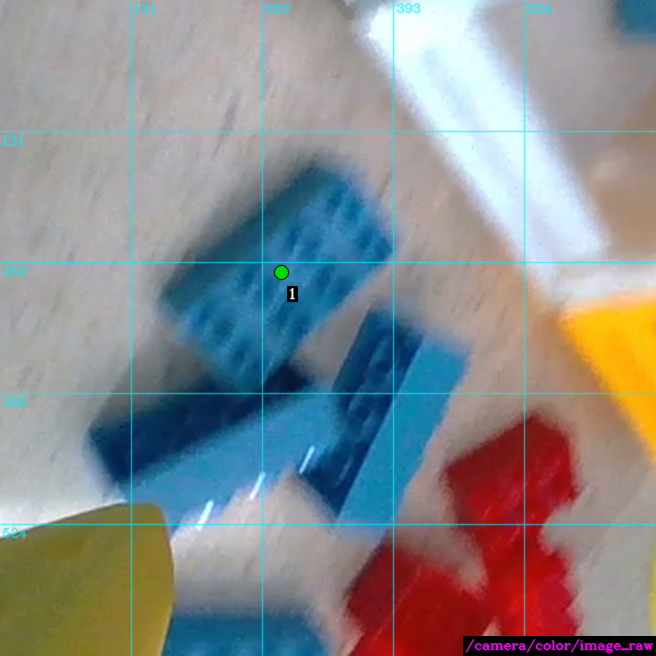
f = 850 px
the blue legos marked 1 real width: 3.7 cm.
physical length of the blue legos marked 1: 6.2 cm.
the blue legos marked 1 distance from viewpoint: 22.9 cm.
